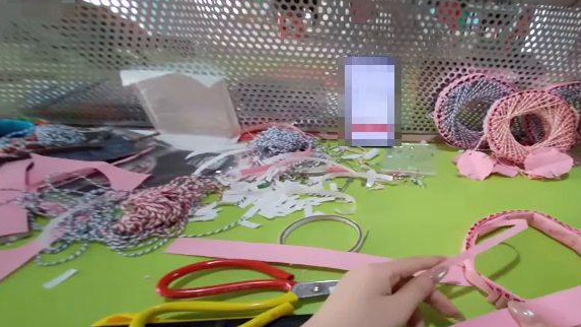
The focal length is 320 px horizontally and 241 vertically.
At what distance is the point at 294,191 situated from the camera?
42.3 cm

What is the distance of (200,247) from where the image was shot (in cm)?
35.0

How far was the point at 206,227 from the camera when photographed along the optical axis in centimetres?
38.2

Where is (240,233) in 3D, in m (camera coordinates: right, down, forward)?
(-0.049, 0.098, 0.361)

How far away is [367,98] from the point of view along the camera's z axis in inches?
21.22

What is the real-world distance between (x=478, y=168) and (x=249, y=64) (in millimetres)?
468

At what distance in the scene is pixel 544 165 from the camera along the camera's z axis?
379 mm

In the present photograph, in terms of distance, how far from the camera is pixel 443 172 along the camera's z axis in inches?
16.74

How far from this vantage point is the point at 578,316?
0.127 meters

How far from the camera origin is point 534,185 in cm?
37.2

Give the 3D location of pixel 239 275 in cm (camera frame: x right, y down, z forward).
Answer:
(-4.4, 12.9, 29.4)

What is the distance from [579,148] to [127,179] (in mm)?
661

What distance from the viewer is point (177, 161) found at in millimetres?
547

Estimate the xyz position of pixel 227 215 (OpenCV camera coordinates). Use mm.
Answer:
(-66, 79, 397)
